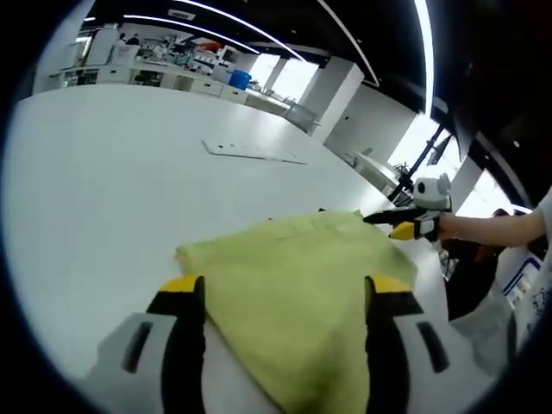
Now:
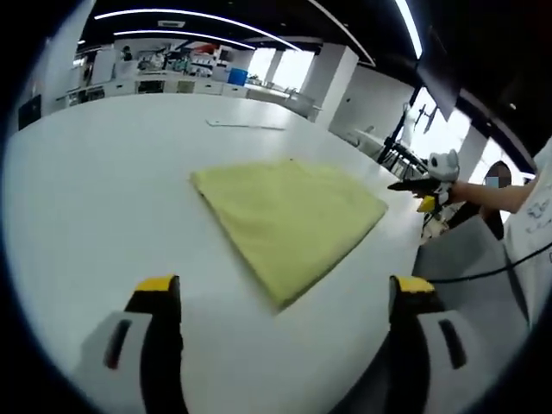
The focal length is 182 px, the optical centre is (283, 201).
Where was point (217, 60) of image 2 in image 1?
[220, 60]
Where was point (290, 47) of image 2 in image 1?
[295, 56]
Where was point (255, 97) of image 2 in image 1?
[255, 105]
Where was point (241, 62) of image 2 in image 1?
[242, 65]
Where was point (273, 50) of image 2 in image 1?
[277, 57]
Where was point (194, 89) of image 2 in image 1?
[192, 86]
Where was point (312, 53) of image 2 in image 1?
[316, 66]
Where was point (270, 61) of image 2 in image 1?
[272, 68]
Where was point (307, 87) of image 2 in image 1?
[307, 100]
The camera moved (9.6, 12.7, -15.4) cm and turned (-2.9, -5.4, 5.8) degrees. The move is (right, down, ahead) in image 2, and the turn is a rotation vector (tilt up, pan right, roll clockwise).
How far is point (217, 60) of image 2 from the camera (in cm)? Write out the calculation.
Match in image 1: (220, 60)
Lens distortion: too large to triangulate
Depth ≈ 382.3 cm
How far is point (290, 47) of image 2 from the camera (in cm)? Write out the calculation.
Match in image 1: (295, 56)
Lens distortion: too large to triangulate
Depth ≈ 480.1 cm
